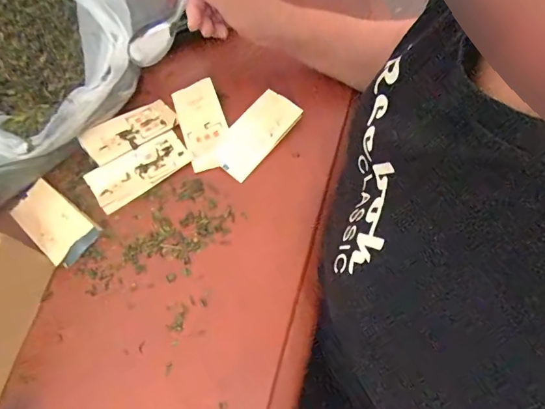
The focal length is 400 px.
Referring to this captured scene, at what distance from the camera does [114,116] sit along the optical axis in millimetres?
463

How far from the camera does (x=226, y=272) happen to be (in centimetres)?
39.7

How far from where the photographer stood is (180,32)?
0.460m

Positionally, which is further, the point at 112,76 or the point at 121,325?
the point at 112,76

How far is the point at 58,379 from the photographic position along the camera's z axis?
1.162ft

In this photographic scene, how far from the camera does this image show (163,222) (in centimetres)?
42.0

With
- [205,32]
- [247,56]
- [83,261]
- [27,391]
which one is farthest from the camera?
[247,56]

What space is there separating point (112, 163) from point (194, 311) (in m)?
0.185

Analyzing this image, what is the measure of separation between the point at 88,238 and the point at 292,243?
0.675 ft

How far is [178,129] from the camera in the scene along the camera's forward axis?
477 millimetres

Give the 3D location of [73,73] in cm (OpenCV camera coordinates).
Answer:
(-24.1, -15.9, 48.9)

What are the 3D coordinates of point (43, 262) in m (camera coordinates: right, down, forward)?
(-0.235, 0.060, 0.412)

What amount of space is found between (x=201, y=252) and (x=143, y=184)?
0.102 m

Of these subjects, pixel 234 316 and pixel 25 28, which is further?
pixel 25 28

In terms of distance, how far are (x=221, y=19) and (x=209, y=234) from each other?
243 mm

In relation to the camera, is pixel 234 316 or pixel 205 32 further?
pixel 205 32

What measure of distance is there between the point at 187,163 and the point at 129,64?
0.417ft

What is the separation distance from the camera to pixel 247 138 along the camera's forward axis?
1.472 feet

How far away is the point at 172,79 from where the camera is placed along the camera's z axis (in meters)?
0.513

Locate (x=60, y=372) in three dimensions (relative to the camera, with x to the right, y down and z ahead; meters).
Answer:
(-0.187, 0.149, 0.357)

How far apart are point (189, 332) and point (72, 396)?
0.110 meters

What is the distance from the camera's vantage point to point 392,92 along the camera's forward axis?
0.302 metres

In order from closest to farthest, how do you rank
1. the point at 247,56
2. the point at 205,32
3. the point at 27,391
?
1. the point at 27,391
2. the point at 205,32
3. the point at 247,56
